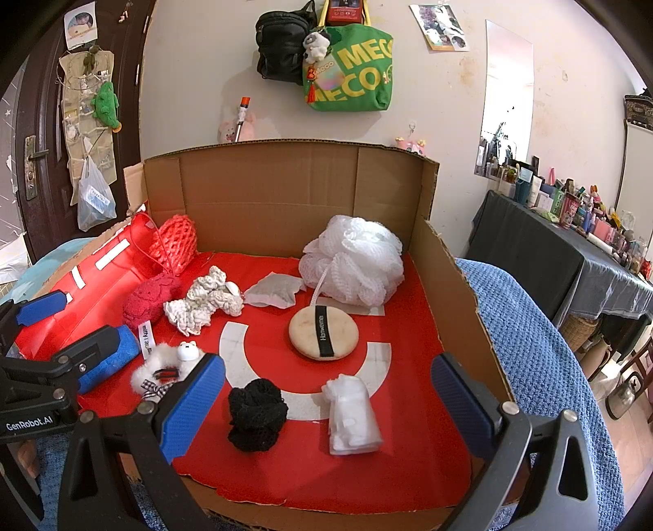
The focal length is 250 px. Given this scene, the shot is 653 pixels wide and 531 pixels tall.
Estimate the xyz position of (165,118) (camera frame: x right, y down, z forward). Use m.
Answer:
(-0.819, -0.836, 0.861)

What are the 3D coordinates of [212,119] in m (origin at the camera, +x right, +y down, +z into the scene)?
(-0.523, -0.755, 0.878)

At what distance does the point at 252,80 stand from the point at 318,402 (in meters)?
1.177

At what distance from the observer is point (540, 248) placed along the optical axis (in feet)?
1.933

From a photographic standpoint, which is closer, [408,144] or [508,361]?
[508,361]

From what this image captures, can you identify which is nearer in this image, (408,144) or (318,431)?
(318,431)

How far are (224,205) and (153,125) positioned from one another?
124.5 centimetres

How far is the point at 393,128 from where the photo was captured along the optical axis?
861 mm

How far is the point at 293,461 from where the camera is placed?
0.367 ft

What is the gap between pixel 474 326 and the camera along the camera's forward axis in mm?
116

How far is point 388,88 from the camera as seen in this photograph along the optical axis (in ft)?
2.269

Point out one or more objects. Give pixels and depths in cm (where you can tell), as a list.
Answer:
- cream crochet scrunchie [203,300]: 19.0 cm
- white bath pouf [352,261]: 20.5 cm
- round beige puff [324,333]: 18.1 cm
- black mesh ball [255,413]
- thin grey sachet [273,290]: 22.0 cm
- blue knitted blanket [538,351]

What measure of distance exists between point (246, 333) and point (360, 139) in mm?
977

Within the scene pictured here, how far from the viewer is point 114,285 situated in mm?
201

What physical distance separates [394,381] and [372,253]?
0.101 meters

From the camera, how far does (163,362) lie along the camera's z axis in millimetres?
141

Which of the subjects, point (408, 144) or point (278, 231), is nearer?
point (278, 231)

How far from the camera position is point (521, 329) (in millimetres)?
210
